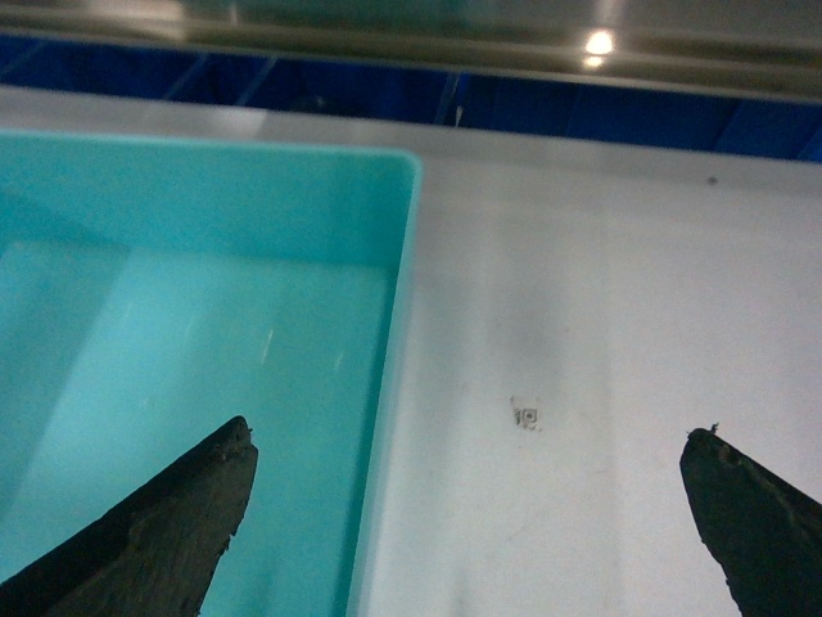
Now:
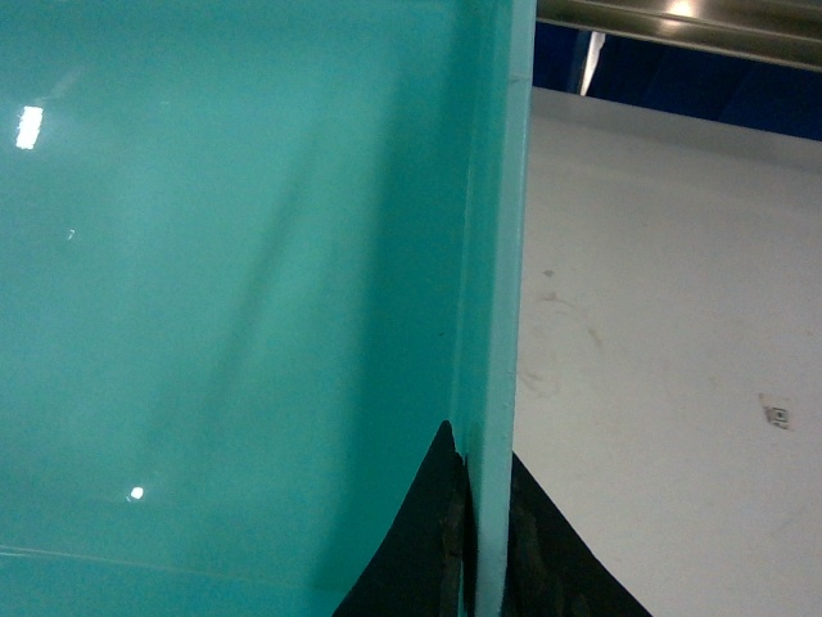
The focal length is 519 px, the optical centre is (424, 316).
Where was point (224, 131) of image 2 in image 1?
out of view
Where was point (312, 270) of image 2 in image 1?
out of view
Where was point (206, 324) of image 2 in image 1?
out of view
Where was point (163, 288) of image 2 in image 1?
out of view
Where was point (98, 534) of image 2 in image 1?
out of view
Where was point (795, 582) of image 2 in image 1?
[528, 585]
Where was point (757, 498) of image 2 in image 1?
[498, 502]
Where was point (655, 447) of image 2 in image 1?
[401, 463]
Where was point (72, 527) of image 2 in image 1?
out of view
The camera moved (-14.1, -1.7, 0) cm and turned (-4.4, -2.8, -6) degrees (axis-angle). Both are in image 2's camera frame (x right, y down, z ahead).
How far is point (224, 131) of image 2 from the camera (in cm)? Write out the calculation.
In image 1: out of view, so can't triangulate
Depth: about 19.5 cm
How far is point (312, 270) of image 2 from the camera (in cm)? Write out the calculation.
In image 1: out of view, so can't triangulate
Depth: about 18.7 cm
